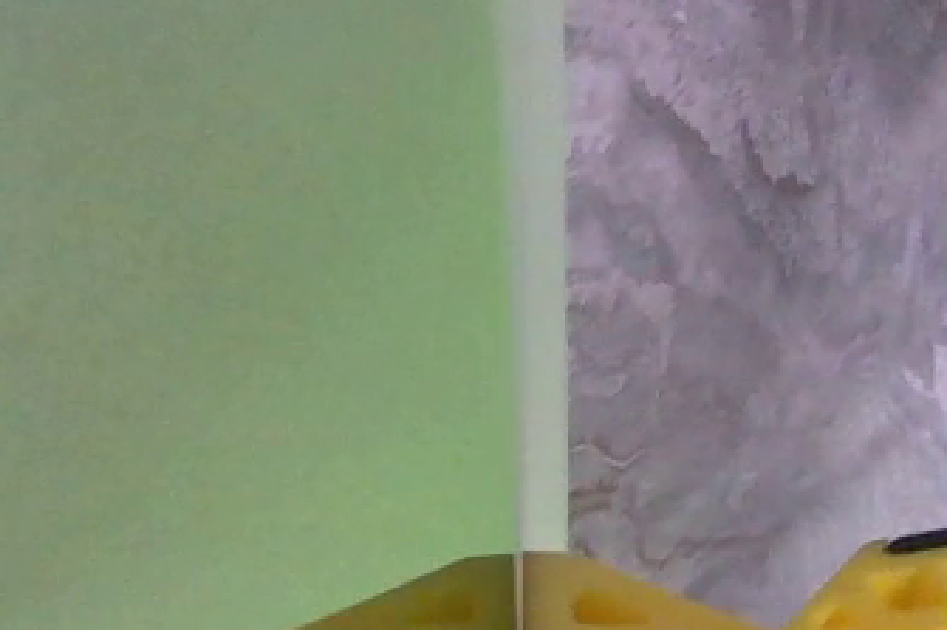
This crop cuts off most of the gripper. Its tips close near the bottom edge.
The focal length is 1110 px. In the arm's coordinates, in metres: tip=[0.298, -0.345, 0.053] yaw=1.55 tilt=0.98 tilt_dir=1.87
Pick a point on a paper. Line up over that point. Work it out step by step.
Paper: at (151, 227)
Going straight down, the gripper lands at: (237, 508)
Gap right in the picture ≈ -0.009 m
Gap up in the picture ≈ 0.031 m
Picture right, in the arm's axes = (cos(yaw), sin(yaw)) = (cos(1.55), sin(1.55)) = (0.021, 1.000)
Picture up, in the arm's axes = (-sin(yaw), cos(yaw)) = (-1.000, 0.021)
Move = gap right × picture right + gap up × picture up = -0.009 × (0.021, 1.000) + 0.031 × (-1.000, 0.021) = (-0.031, -0.008) m
Goal = tip + move = (0.298, -0.345) + (-0.031, -0.008) = (0.267, -0.353) m
Distance to move = √((-0.031)² + (-0.008)²) = 0.032 m
Lined up before the move (within 0.02 m)? 0.032 ≥ 0.02, so no
